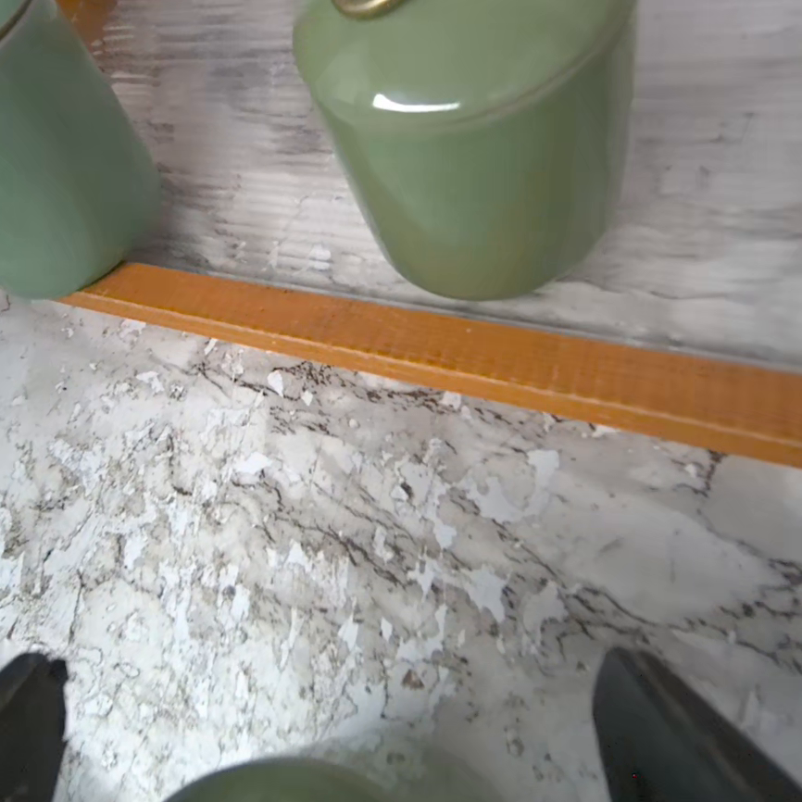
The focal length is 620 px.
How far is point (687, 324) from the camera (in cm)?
17.4
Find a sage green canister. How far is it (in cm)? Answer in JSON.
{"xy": [467, 12], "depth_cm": 11.8}
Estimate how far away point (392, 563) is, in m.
0.18
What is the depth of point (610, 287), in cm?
18.5
